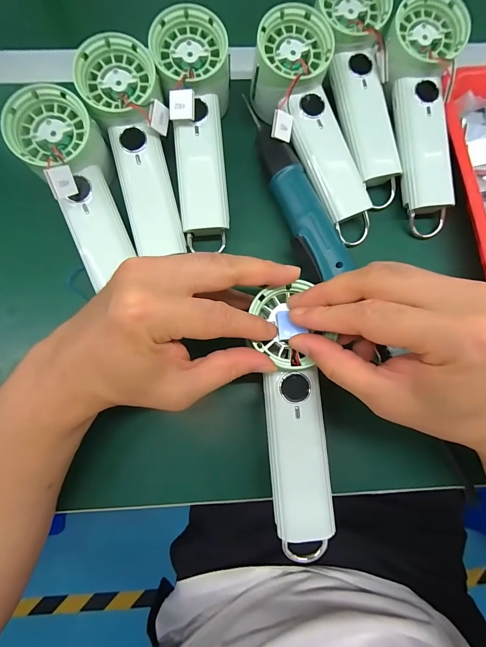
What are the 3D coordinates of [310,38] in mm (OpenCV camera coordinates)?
(57, -242, 261)

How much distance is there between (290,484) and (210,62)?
33.5cm

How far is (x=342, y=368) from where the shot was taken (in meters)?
0.18

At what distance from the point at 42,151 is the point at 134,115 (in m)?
0.08

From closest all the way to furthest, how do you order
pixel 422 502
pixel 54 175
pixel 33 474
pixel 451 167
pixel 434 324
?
pixel 434 324, pixel 33 474, pixel 54 175, pixel 451 167, pixel 422 502

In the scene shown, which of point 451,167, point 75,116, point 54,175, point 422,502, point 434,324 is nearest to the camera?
point 434,324

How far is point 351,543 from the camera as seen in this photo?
0.36 metres

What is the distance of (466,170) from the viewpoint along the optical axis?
272mm

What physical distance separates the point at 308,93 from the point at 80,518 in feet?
4.01

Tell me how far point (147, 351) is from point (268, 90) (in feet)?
0.83

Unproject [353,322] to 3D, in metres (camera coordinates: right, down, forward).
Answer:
(0.062, -0.001, 0.172)

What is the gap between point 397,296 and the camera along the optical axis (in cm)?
16.6

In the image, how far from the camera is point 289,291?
8.74 inches

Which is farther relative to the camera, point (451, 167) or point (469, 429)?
point (451, 167)

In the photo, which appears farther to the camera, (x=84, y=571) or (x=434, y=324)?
(x=84, y=571)

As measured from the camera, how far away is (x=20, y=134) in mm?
237

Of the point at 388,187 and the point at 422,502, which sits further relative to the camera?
the point at 422,502

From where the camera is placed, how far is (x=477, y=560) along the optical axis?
28.7 cm

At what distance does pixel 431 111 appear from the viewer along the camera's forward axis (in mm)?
267

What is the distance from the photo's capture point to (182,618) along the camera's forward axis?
35.0cm

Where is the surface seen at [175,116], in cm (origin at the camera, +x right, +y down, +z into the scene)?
(-5.5, -16.9, 25.2)

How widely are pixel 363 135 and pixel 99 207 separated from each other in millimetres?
233

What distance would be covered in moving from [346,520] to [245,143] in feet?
1.43
